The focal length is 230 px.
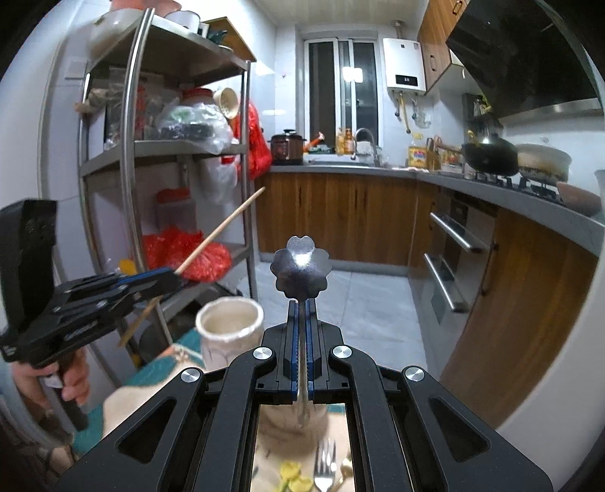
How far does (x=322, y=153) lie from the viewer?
2081 millimetres

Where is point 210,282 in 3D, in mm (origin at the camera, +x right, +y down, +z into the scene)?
(-310, 108, 725)

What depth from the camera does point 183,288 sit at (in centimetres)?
64.5

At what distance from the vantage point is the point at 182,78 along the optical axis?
72.8 centimetres

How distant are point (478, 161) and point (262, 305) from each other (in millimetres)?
1436

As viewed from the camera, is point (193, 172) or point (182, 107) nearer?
point (182, 107)

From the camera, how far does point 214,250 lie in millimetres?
784

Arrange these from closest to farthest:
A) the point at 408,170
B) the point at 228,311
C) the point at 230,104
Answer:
the point at 228,311, the point at 230,104, the point at 408,170

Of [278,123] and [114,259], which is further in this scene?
[278,123]

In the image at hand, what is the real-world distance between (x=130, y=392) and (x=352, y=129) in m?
2.358

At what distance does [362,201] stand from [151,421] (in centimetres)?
163.8

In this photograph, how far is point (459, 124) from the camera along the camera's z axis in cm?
137.8

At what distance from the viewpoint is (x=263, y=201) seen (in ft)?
5.808

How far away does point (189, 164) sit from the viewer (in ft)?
3.213

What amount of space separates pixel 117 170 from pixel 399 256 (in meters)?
1.760

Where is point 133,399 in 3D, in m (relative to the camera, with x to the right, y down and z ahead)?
(-0.260, 0.227, 0.228)

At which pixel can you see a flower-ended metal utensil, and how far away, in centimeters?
(301, 267), 11.3 centimeters

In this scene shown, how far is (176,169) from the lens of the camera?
92.7 cm
